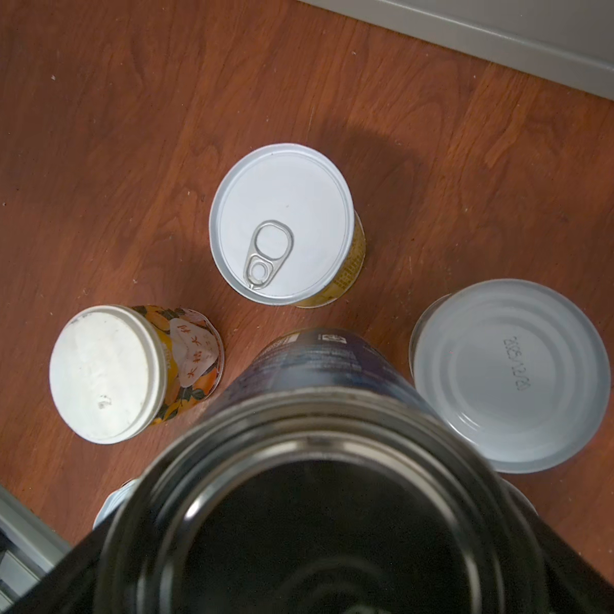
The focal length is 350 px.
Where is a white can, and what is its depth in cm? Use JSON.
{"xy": [284, 224], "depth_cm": 17.1}
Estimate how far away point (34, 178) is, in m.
0.287
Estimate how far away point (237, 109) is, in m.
0.246
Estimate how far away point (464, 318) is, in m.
0.149
